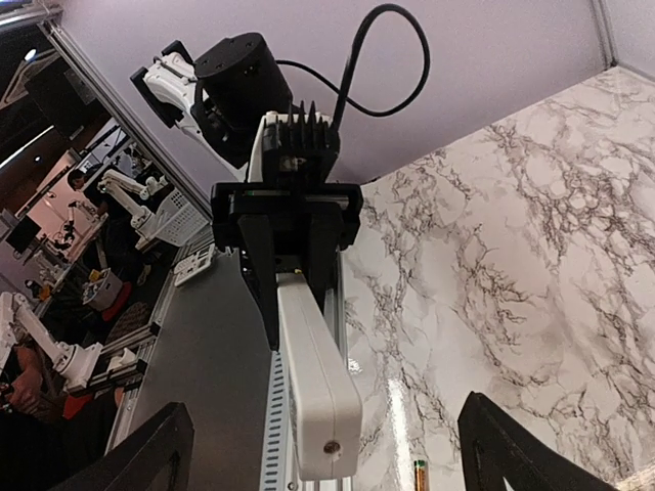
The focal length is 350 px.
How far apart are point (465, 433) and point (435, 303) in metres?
0.348

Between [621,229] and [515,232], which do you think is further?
[515,232]

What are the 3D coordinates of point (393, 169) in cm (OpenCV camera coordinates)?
(16.1, -16.1, 74.5)

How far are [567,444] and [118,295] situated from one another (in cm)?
253.3

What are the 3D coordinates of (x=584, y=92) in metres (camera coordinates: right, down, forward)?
(0.516, -0.293, 0.507)

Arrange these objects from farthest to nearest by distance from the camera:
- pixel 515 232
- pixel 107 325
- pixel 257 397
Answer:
pixel 107 325 > pixel 257 397 > pixel 515 232

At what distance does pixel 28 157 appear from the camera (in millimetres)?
3300

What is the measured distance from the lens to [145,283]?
3.046m

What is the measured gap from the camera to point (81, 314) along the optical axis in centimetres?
259.2

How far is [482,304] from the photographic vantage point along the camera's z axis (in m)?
0.379

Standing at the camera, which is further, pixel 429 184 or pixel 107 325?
pixel 107 325

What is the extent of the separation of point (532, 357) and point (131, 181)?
1.382m

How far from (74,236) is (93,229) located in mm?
364

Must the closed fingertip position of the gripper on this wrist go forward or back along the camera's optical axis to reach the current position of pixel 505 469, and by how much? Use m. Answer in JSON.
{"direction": "back", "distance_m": 0.029}

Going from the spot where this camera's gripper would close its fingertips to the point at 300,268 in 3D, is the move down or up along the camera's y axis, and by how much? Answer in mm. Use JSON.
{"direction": "up", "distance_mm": 33}

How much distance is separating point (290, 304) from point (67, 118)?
88.8cm

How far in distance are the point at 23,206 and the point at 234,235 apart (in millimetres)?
4194

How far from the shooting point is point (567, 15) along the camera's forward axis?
1.681 ft

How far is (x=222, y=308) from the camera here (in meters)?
0.690

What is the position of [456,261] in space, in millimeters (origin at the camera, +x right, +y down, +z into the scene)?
(183, 24, 447)

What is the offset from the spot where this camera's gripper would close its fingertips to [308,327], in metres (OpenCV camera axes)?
(-0.007, -0.015, 0.054)

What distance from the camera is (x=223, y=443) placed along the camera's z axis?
1.444 ft

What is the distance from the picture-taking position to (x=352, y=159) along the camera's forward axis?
738 millimetres

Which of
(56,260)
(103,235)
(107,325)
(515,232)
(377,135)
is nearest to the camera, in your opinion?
(515,232)

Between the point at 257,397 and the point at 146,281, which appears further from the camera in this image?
the point at 146,281

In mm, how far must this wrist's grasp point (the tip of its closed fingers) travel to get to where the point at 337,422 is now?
3

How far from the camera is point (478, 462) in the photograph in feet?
0.261
